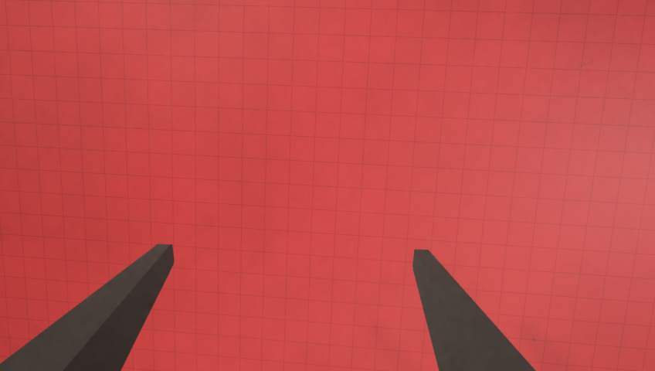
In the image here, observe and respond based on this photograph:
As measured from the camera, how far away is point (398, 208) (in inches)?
9.68

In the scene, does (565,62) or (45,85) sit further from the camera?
(45,85)

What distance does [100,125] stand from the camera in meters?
0.25

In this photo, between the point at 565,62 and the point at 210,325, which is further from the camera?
the point at 210,325

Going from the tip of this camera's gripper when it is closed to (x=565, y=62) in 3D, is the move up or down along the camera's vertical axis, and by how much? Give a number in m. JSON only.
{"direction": "up", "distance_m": 0.085}

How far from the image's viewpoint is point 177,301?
0.27 metres

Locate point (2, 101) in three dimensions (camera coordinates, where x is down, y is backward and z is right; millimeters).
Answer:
(-48, -256, -186)

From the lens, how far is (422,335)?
0.841ft

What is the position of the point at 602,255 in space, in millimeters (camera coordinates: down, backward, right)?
(37, -240, 147)

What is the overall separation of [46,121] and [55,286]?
9.9 centimetres

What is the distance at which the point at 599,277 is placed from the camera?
242 millimetres

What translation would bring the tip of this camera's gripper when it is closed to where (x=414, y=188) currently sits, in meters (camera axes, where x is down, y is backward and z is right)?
(-0.021, -0.095, 0.058)

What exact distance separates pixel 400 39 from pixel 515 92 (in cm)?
6.5

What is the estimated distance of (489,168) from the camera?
0.781 ft

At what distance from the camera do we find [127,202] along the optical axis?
0.850ft

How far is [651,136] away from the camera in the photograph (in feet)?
0.75

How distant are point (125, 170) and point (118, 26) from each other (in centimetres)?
7.9

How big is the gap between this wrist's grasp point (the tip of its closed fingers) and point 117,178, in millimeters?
157

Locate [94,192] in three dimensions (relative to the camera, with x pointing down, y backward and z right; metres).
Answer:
(0.004, -0.260, -0.135)

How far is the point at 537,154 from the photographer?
0.771 ft

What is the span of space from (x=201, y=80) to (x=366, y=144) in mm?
96

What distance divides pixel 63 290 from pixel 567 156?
29.8cm

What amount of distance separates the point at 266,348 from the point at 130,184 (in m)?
0.12

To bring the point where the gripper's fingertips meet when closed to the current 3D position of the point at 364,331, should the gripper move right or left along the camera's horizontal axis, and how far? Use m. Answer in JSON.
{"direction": "right", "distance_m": 0.032}
